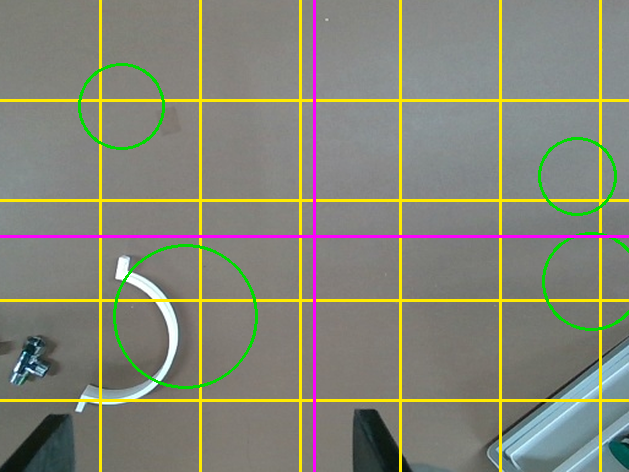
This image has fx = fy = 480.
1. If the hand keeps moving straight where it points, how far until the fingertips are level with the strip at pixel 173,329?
Approx. 39.2 centimetres.
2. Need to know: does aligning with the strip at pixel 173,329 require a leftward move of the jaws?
Yes.
